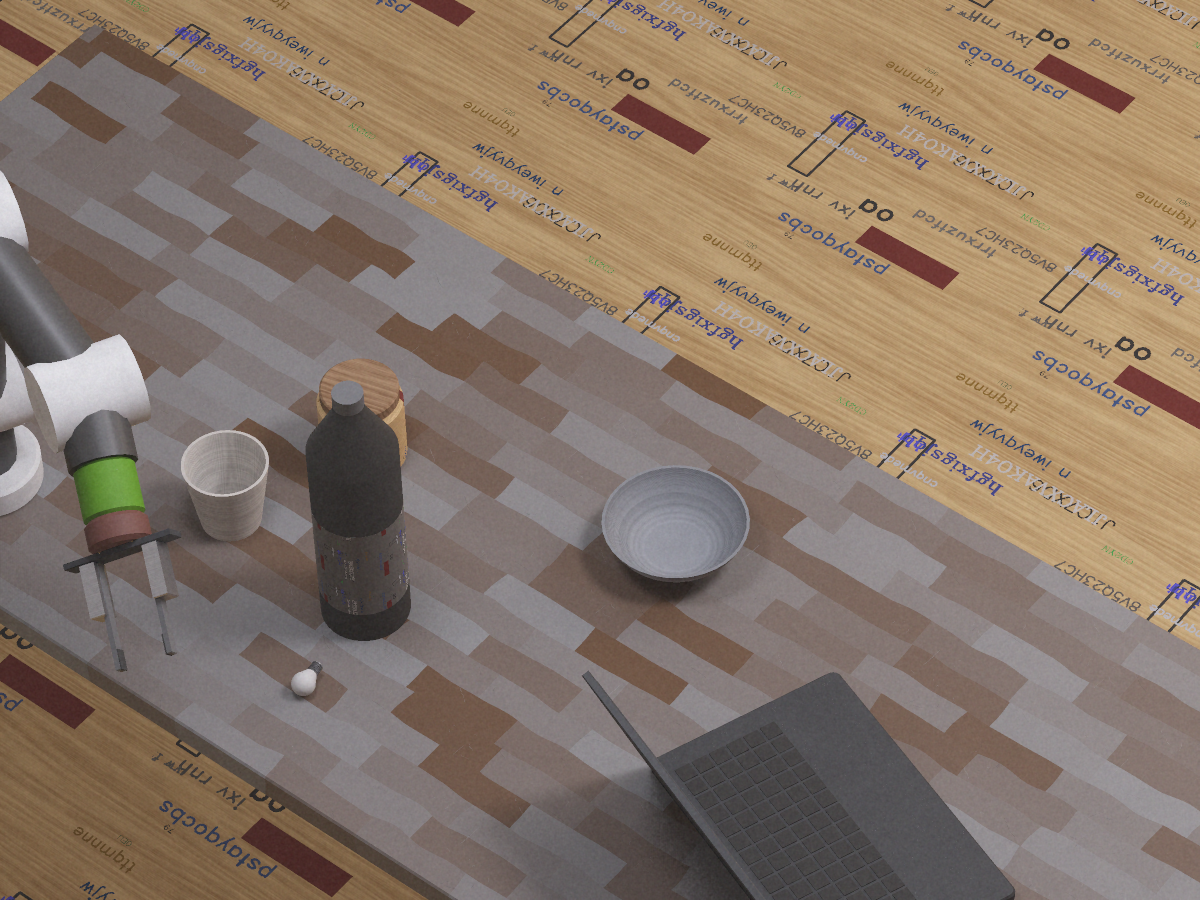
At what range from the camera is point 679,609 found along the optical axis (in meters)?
4.63

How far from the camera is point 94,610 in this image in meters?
4.29

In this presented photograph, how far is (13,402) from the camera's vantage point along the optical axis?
15.214 ft

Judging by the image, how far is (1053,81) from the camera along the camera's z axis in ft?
20.08

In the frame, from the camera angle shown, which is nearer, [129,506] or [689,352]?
[129,506]

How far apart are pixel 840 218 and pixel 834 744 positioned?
1574 mm

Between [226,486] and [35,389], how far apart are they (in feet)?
1.44

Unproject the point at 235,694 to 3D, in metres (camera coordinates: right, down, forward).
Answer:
(-0.350, 0.235, 4.570)

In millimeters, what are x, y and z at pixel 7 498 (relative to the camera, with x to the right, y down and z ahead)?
(-585, 48, 4705)

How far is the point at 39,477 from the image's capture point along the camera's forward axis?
4.74m

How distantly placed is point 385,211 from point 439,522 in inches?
17.09

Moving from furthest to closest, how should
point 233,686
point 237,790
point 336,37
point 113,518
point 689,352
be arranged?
point 336,37 → point 689,352 → point 237,790 → point 233,686 → point 113,518

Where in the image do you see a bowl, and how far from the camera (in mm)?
(675,523), 4696 mm

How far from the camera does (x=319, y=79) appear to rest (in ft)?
20.17

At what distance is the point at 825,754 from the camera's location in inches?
176.92

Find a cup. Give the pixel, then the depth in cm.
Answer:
(227, 482), 472.2 cm

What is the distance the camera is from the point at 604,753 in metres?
4.51

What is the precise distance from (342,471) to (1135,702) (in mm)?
790

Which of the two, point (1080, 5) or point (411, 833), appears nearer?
point (411, 833)
